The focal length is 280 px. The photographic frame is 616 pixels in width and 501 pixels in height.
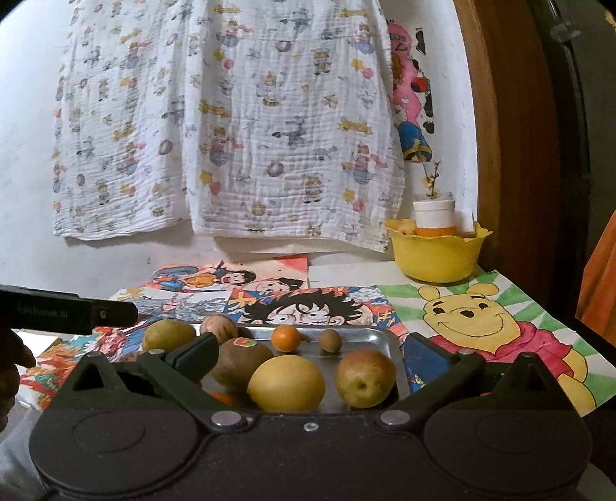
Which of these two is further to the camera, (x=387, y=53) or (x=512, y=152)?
(x=387, y=53)

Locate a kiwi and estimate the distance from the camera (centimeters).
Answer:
(240, 362), 24.8 centimeters

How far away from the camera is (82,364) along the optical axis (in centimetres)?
6.2

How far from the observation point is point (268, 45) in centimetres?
49.9

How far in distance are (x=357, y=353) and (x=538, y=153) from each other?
23.01 inches

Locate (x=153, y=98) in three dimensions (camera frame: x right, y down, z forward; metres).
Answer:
(-0.379, -0.400, 0.531)

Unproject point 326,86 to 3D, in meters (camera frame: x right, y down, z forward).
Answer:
(0.032, -0.379, 0.528)

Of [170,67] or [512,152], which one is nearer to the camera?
[512,152]

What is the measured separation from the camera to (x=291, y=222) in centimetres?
61.4

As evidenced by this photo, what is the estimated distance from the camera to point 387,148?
0.549 metres

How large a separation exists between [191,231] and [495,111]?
0.725m

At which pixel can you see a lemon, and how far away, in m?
[286,384], 0.212 m

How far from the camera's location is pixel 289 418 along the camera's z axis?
56mm

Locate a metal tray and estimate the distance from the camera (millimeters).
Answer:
[379,339], 336 millimeters

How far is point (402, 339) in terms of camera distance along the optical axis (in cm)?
32.9

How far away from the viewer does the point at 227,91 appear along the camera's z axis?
529 mm

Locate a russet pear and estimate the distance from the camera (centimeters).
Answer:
(365, 378), 21.0 centimeters

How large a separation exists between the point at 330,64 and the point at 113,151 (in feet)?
1.866

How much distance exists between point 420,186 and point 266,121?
37.0cm

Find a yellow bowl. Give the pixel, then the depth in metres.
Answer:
[435, 254], 0.463 metres

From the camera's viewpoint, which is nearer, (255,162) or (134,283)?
(255,162)

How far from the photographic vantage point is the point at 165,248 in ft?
2.157
